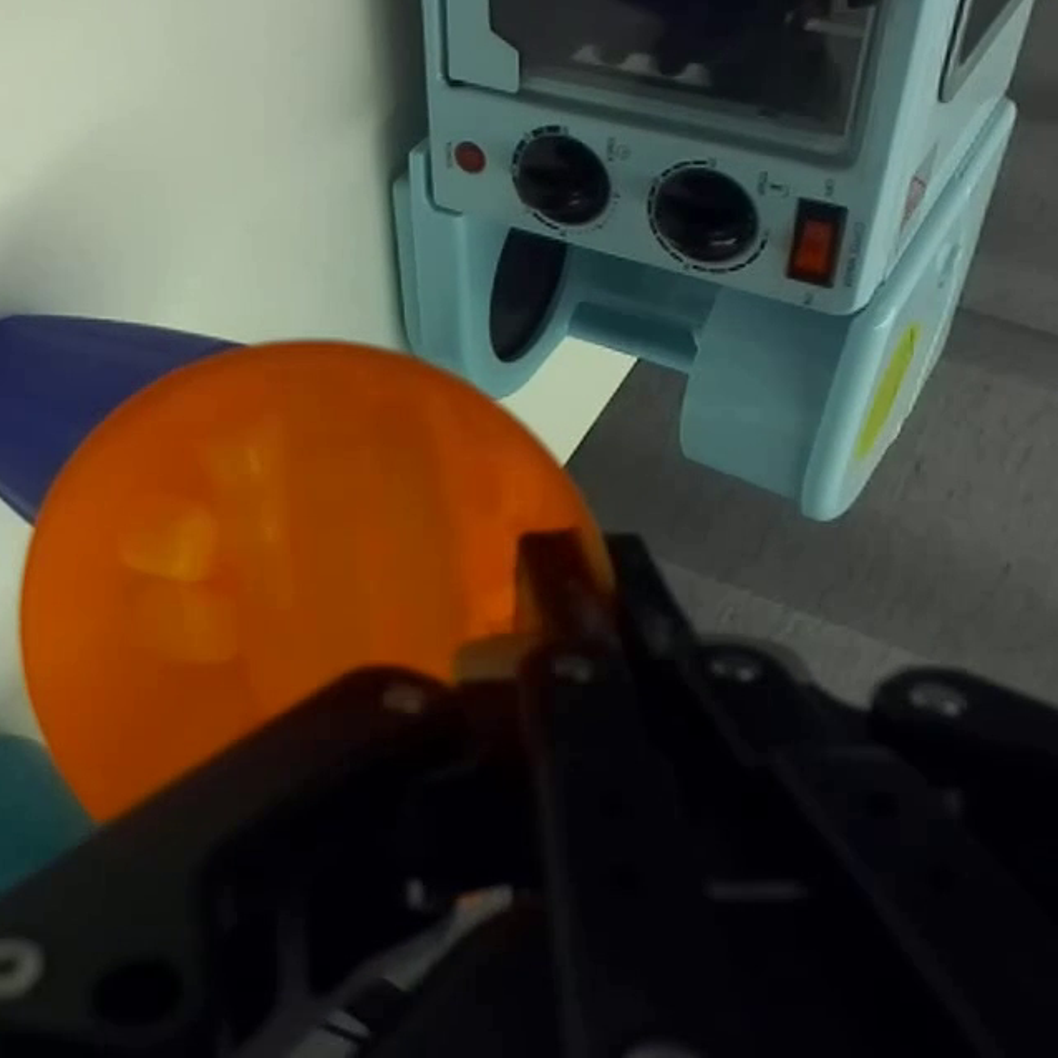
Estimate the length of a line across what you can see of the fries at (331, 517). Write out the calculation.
Actual span: about 8.1 cm
Endpoints: (20, 645), (535, 435)
Apparent span = sqrt((535 - 20)^2 + (645 - 435)^2) = 556 px
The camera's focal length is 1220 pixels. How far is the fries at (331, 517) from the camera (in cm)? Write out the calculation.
Depth = focal length * actual span / apparent span = 1220 * 8.1 / 556 = 17.8 cm
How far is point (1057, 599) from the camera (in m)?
1.015
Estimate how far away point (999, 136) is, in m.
0.506
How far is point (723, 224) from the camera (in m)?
0.430
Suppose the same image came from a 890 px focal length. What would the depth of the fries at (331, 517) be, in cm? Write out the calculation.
Depth = focal length * actual span / apparent span = 890 * 8.1 / 556 = 13.0 cm
